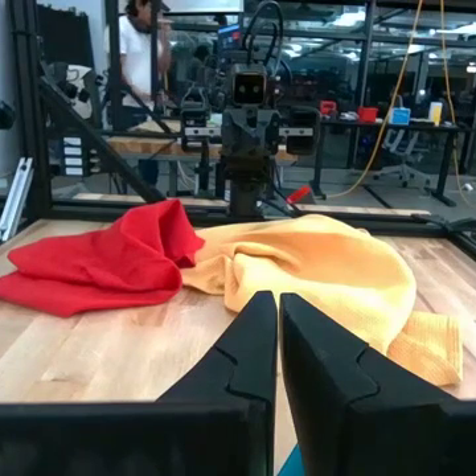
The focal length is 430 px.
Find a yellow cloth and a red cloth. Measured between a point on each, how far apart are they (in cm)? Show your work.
Yellow cloth: at (308, 257), depth: about 57.9 cm
Red cloth: at (106, 269), depth: about 52.7 cm
Offset in the image plane: about 25.5 cm
Depth offset = 57.9 - 52.7 = 5.2 cm
Total distance = sqrt(offset in the image plane^2 + depth offset^2) = sqrt(25.5^2 + 5.2^2) = 26.0 cm
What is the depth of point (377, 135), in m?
4.772
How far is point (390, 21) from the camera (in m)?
4.484
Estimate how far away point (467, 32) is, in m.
4.475
